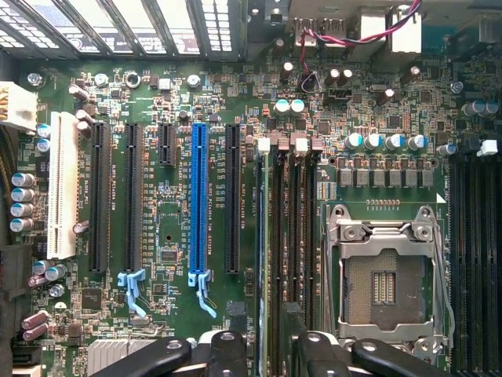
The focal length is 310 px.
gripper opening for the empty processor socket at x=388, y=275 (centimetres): 5
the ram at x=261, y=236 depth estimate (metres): 0.19
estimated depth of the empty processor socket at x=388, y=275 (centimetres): 19
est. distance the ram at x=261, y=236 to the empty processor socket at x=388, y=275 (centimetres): 8
